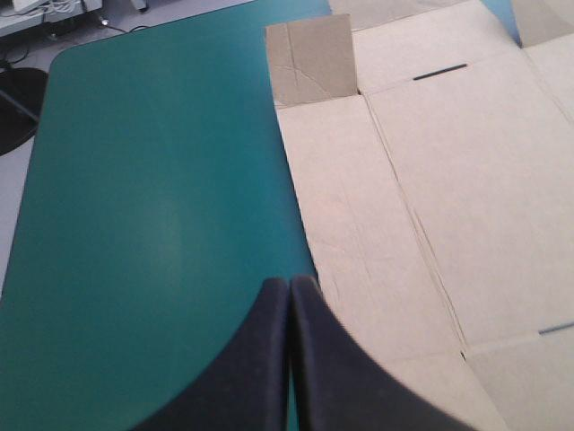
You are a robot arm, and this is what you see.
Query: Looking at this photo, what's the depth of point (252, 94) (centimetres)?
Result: around 55.2 cm
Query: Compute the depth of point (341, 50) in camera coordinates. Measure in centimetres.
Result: around 49.9 cm
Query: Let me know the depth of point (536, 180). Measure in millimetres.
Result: around 420 mm
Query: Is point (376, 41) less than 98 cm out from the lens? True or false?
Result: true
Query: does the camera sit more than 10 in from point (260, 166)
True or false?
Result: true
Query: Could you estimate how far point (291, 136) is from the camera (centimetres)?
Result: around 50.2 cm
